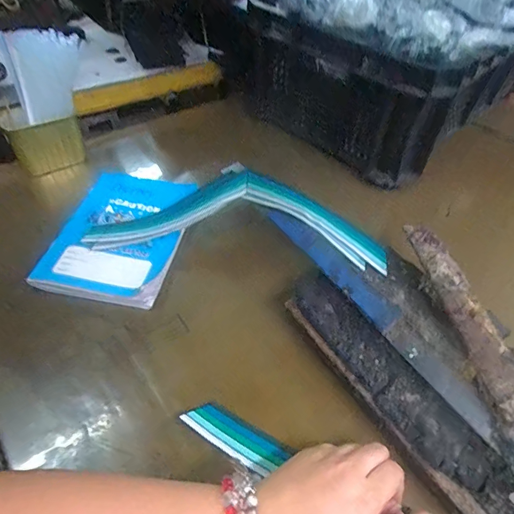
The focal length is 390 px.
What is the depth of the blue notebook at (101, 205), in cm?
49.7
